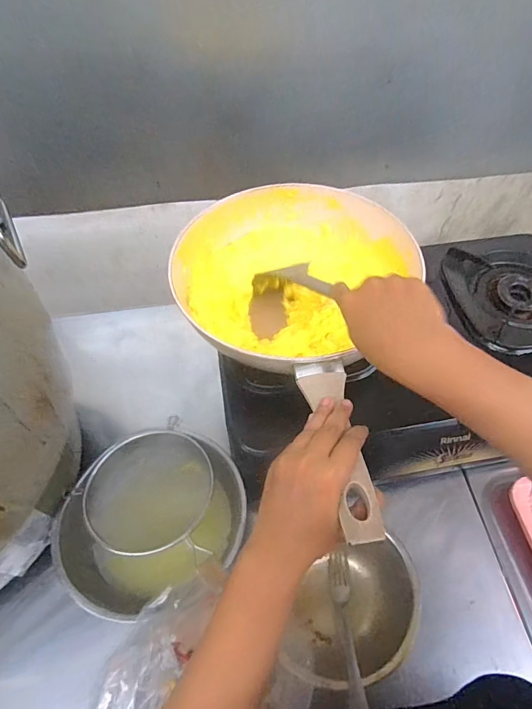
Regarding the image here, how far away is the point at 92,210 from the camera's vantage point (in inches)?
33.91

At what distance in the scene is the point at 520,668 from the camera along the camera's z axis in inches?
16.47

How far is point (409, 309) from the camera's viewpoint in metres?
0.307

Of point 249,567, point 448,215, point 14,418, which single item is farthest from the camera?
point 448,215

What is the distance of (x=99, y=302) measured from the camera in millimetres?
967

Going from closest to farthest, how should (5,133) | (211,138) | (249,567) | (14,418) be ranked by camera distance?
(249,567) → (14,418) → (5,133) → (211,138)

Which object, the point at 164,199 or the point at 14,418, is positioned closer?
the point at 14,418

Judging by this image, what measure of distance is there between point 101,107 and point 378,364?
74.6 cm

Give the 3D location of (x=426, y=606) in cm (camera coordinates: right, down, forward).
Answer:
(20.2, 31.6, 47.3)

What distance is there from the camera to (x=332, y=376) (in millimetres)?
403

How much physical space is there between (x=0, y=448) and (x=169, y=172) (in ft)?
2.217

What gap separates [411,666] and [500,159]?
949 mm

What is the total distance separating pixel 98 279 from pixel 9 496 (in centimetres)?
66.5

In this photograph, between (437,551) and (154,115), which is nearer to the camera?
(437,551)

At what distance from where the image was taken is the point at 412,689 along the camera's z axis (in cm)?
42.8

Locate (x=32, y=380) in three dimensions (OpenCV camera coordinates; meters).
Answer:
(-0.204, 0.024, 0.375)

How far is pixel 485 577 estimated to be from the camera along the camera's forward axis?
0.474 m

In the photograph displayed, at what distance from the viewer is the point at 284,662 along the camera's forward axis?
370 mm

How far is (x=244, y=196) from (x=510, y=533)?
0.569 meters

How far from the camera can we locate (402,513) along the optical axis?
521mm

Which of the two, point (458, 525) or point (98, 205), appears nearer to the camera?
point (458, 525)

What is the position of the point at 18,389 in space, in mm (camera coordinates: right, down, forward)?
(-207, 31, 359)

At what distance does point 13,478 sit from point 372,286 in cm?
34.8
